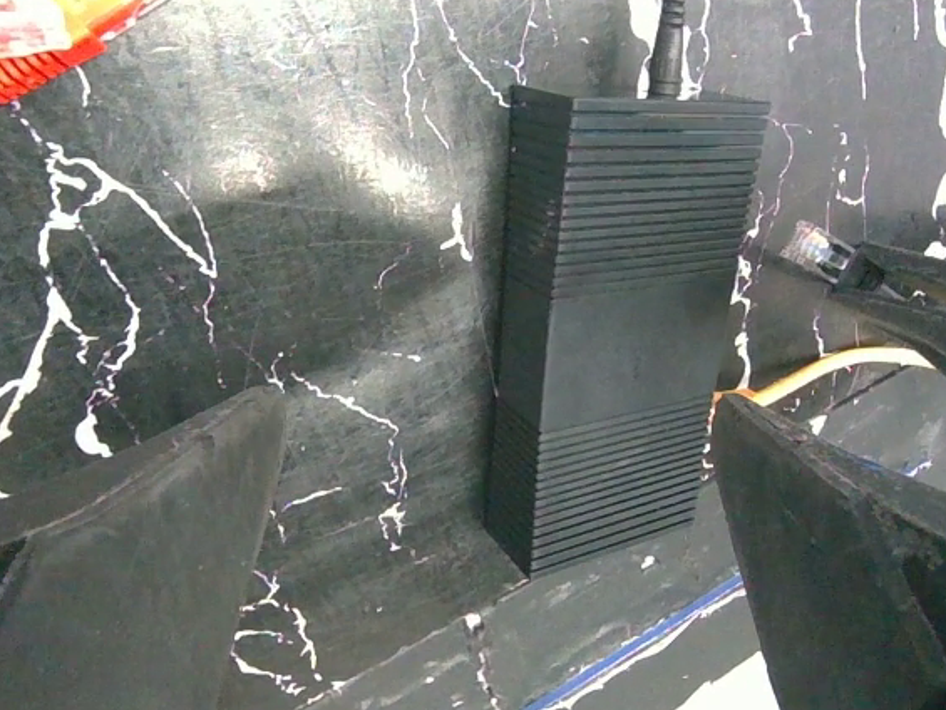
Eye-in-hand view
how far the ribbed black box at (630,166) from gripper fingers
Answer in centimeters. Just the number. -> 7.3
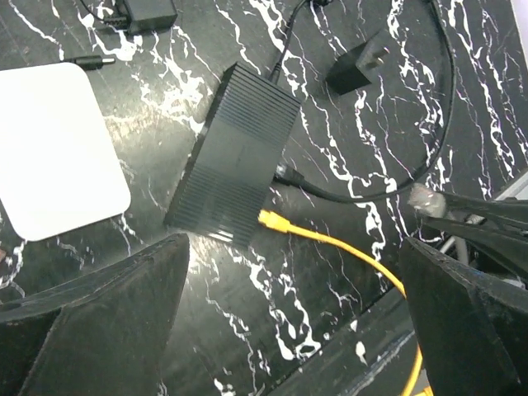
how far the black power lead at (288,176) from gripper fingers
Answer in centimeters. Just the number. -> 17.6
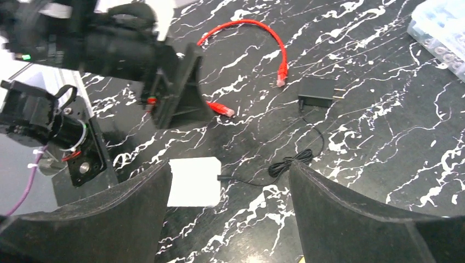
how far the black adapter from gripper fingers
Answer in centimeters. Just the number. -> 24.8
